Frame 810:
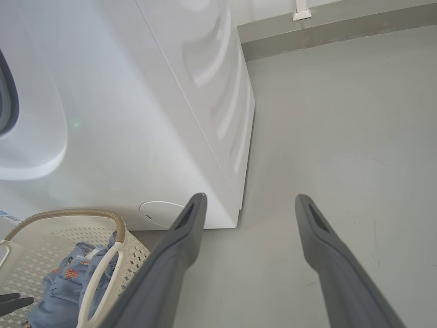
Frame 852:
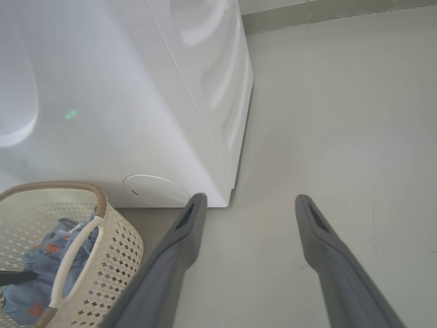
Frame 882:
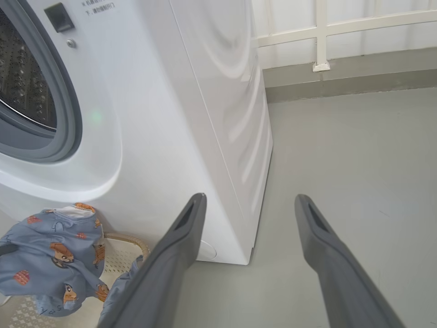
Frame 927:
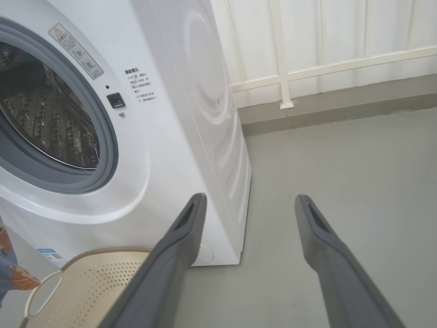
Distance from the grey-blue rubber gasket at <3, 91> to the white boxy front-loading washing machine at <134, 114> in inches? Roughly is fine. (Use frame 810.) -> About 7 inches, straight-line.
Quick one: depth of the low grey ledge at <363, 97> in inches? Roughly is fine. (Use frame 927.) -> Depth: 40 inches.
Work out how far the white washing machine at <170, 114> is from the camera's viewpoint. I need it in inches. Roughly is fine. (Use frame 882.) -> 9 inches from the camera.
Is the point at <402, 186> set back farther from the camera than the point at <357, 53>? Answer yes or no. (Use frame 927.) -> No.
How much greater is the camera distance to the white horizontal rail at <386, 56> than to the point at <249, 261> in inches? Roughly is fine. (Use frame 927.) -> The gap is 14 inches.
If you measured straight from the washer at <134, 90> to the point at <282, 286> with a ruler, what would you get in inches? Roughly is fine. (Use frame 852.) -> Estimated: 12 inches.
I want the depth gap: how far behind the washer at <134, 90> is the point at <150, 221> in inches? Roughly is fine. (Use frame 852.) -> Looks like 9 inches.
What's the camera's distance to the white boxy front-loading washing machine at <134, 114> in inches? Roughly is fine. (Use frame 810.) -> The camera is 9 inches from the white boxy front-loading washing machine at <134, 114>.
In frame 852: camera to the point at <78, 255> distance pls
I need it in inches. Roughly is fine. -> I'd estimate 13 inches.
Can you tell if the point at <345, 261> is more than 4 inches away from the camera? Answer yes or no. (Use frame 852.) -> No.
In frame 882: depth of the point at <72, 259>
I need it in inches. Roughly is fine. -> 15 inches.
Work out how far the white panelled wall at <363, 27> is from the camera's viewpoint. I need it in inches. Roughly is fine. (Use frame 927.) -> Maybe 36 inches.
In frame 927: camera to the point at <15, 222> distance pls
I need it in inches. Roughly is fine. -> Roughly 24 inches from the viewpoint.
